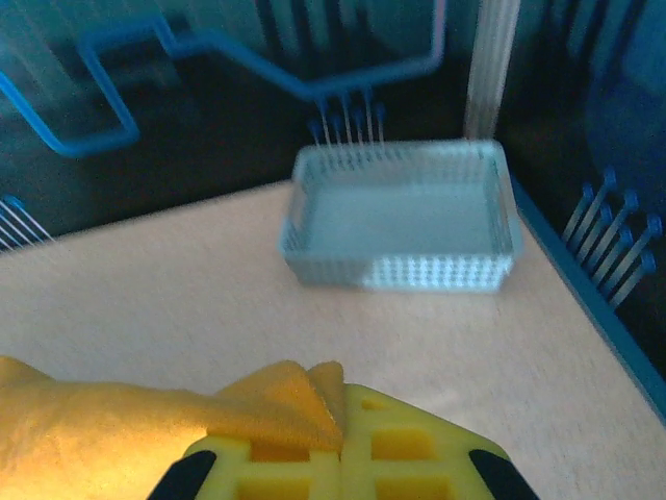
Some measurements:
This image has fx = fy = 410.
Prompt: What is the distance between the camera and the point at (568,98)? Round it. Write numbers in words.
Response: forty-nine centimetres

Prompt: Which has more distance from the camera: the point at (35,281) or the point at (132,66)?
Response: the point at (35,281)

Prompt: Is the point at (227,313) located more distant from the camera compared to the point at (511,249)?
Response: yes

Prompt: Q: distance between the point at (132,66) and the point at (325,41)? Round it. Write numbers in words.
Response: twenty-six centimetres

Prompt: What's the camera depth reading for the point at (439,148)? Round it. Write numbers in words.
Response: sixty centimetres

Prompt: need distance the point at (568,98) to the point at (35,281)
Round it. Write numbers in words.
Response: eighty-two centimetres

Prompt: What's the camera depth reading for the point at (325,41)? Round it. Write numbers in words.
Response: fifty-six centimetres

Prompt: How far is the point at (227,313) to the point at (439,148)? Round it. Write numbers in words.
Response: thirty-nine centimetres

